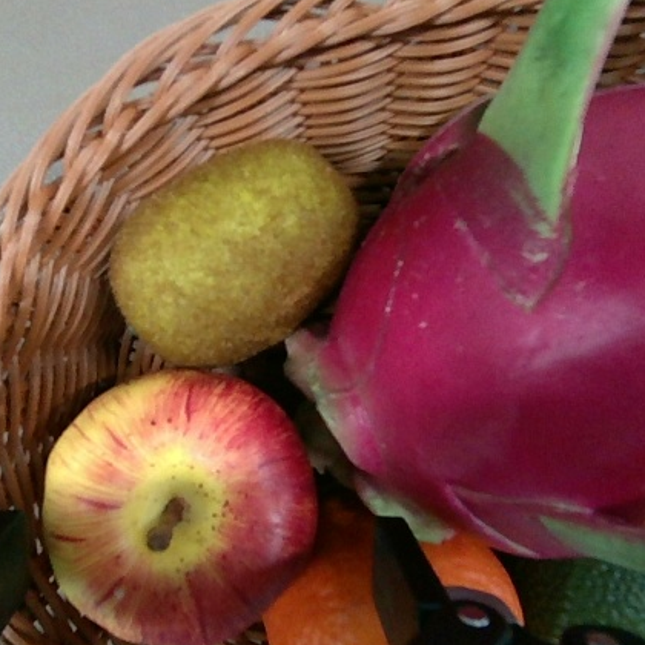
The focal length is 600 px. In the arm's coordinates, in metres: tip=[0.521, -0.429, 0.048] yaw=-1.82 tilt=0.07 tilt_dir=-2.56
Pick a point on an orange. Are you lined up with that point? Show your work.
Orange: at (323, 627)
Spot straight below the gripper: (200, 551)
Offset right in the picture ≈ 0.031 m
Offset up in the picture ≈ -0.012 m
Picture right, in the arm's axes = (cos(yaw), sin(yaw)) = (cos(-1.82), sin(-1.82)) = (-0.247, -0.969)
Picture up, in the arm's axes = (-sin(yaw), cos(yaw)) = (0.969, -0.247)
Move = offset right × picture right + offset up × picture up = 0.031 × (-0.247, -0.969) + (-0.012) × (0.969, -0.247) = (-0.019, -0.027) m
New position = tip + move = (0.521, -0.429) + (-0.019, -0.027) = (0.502, -0.456) m
Distance to move = √((-0.019)² + (-0.027)²) = 0.033 m
Lined up (within 0.02 m)? 0.033 ≥ 0.02, so no
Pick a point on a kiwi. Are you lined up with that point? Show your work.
Kiwi: at (228, 257)
Spot straight below the gripper: (200, 551)
Offset right in the picture ≈ 0.009 m
Offset up in the picture ≈ 0.081 m
Picture right, in the arm's axes = (cos(yaw), sin(yaw)) = (cos(-1.82), sin(-1.82)) = (-0.247, -0.969)
Picture up, in the arm's axes = (-sin(yaw), cos(yaw)) = (0.969, -0.247)
Move = offset right × picture right + offset up × picture up = 0.009 × (-0.247, -0.969) + 0.081 × (0.969, -0.247) = (0.076, -0.029) m
New position = tip + move = (0.521, -0.429) + (0.076, -0.029) = (0.597, -0.458) m
Distance to move = √(0.076² + (-0.029)²) = 0.081 m
Lined up (within 0.02 m)? 0.081 ≥ 0.02, so no
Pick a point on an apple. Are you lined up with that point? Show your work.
Apple: at (180, 507)
Spot straight below the gripper: (200, 551)
Offset right in the picture ≈ -0.004 m
Offset up in the picture ≈ 0.023 m
Picture right, in the arm's axes = (cos(yaw), sin(yaw)) = (cos(-1.82), sin(-1.82)) = (-0.247, -0.969)
Picture up, in the arm's axes = (-sin(yaw), cos(yaw)) = (0.969, -0.247)
Move = offset right × picture right + offset up × picture up = -0.004 × (-0.247, -0.969) + 0.023 × (0.969, -0.247) = (0.023, -0.002) m
New position = tip + move = (0.521, -0.429) + (0.023, -0.002) = (0.544, -0.431) m
Distance to move = √(0.023² + (-0.002)²) = 0.023 m
Lined up (within 0.02 m)? 0.023 ≥ 0.02, so no
